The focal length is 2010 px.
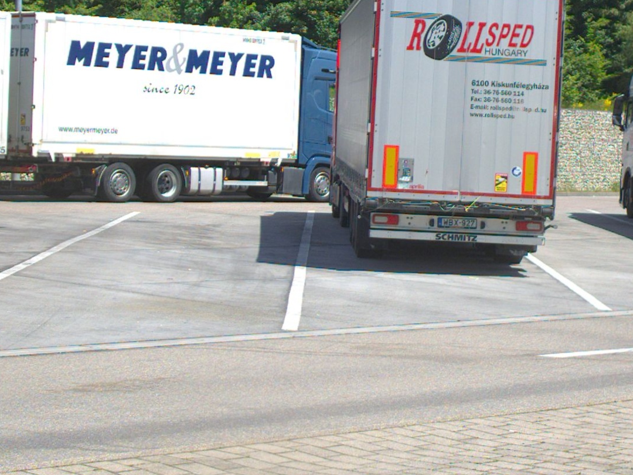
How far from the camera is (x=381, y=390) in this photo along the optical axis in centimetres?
1372

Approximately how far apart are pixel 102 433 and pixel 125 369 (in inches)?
158

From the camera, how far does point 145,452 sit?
1039 centimetres

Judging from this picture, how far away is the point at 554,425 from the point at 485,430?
541 millimetres

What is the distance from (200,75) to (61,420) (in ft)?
112

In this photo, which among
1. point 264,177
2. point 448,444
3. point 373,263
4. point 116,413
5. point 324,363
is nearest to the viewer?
point 448,444

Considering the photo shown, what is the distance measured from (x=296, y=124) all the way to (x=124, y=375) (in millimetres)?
33333

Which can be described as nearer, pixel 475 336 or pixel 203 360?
pixel 203 360

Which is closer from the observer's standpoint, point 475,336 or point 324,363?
point 324,363

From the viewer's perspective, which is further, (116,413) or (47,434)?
(116,413)

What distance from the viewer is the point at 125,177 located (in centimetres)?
4440

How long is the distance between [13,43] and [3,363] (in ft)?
89.1

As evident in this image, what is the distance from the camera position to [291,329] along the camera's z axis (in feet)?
62.6

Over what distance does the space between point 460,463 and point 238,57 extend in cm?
3723

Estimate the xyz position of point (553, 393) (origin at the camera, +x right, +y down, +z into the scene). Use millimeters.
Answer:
(1594, 1038, 13485)

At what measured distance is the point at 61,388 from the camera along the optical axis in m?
13.8

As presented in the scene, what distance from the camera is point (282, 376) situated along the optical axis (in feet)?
48.0

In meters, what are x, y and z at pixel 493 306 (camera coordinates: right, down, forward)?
(1.98, 0.76, 22.41)

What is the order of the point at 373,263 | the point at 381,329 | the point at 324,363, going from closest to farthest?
the point at 324,363 → the point at 381,329 → the point at 373,263

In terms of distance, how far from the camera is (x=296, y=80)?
4777 cm

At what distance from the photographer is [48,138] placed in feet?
141

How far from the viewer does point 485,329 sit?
19.5 m

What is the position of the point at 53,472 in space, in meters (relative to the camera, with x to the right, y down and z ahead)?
(-1.17, 1.04, 8.93)
